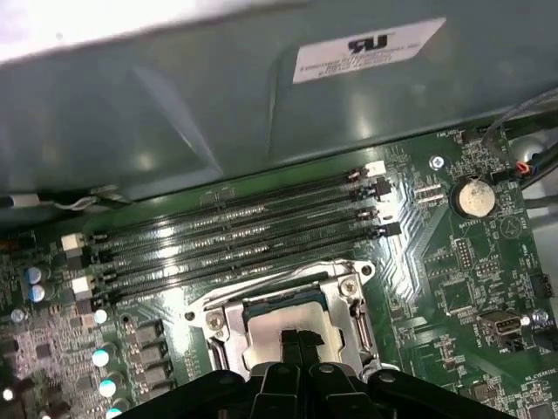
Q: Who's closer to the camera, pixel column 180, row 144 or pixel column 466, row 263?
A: pixel column 180, row 144
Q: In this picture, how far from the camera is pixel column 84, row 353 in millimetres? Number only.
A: 172
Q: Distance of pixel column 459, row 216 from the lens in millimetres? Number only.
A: 186
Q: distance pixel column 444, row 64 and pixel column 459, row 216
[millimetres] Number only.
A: 116
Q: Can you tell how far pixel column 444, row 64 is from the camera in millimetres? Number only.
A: 93
